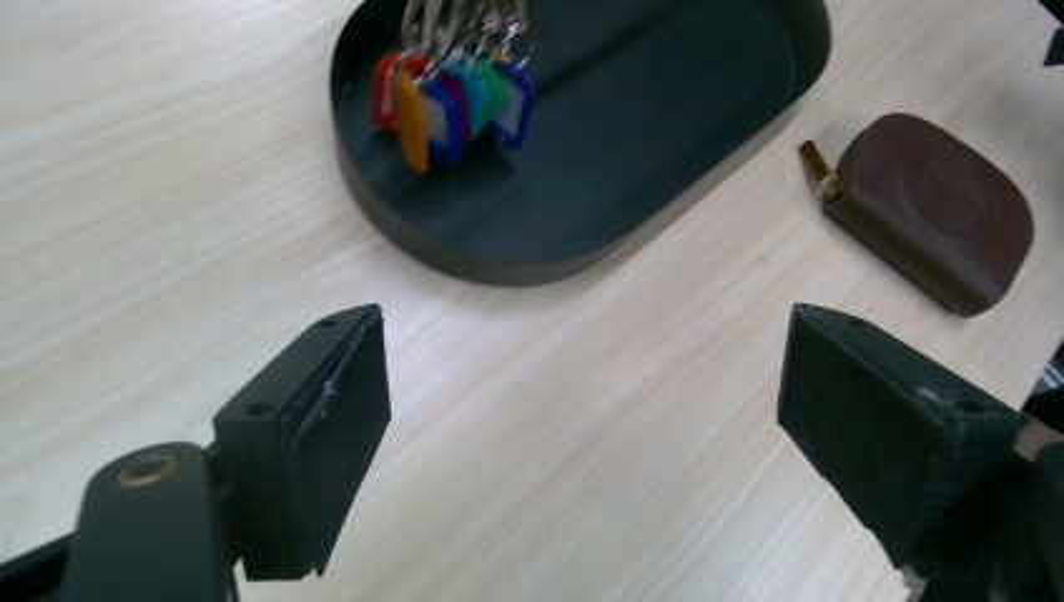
Query: Fingers open to 6 centimetres. Is the brown pouch too wide for them? (Y/N)
Result: Y
Query: If the yellow tag stays put, which way does the brown pouch go to reach it, right or left?
Result: Left
Query: Across the image, toward the yellow tag, which way does the tray at (666, 76) need to go? Left or right?
Result: Left
